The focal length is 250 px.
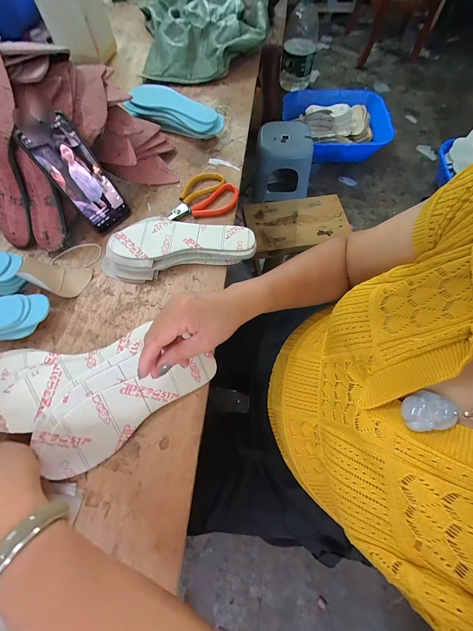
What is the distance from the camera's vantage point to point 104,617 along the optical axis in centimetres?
18.6

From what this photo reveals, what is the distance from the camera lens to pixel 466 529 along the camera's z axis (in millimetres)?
144

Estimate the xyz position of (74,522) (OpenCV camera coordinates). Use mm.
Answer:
(-185, 237, 286)

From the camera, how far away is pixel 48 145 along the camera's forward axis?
0.360m

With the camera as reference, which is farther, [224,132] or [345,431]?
[224,132]

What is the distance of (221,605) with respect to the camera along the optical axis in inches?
30.58

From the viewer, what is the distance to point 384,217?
1.382 m

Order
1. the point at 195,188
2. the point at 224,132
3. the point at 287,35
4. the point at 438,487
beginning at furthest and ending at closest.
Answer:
the point at 287,35, the point at 224,132, the point at 195,188, the point at 438,487

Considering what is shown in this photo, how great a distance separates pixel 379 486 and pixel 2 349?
0.498 m

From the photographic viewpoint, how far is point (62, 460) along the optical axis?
29.4 cm

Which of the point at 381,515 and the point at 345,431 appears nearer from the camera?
the point at 381,515

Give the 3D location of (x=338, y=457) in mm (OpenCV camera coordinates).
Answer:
(92, 128, 226)

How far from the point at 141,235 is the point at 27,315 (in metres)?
0.202

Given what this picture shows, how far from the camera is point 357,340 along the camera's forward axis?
237mm

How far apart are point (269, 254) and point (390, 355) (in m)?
0.611

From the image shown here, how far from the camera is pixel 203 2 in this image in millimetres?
718

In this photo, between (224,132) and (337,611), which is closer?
(224,132)

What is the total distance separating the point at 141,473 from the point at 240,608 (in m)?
0.851

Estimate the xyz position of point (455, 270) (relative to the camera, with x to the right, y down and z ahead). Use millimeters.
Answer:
(158, -33, 180)

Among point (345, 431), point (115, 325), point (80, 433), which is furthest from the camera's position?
point (115, 325)

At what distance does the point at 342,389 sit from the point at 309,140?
1.363 m

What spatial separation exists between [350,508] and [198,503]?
1.010ft

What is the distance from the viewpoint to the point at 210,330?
26.1 centimetres
